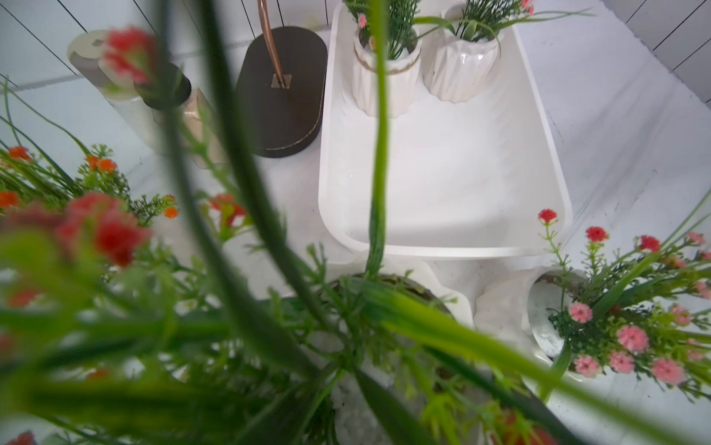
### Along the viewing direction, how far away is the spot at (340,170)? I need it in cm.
31.7 cm, roughly.

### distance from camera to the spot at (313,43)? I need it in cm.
It's roughly 38.0 cm from the lens.

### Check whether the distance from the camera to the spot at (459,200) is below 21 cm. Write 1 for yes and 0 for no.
0

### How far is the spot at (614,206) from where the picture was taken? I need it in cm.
Depth: 32.8 cm.

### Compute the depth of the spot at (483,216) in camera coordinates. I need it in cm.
Maybe 31.0 cm.

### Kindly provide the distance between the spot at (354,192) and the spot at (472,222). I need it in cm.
Straight line: 14.9 cm.

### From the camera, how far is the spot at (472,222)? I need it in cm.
Its depth is about 30.7 cm.

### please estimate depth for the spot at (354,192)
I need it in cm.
Roughly 31.3 cm from the viewpoint.

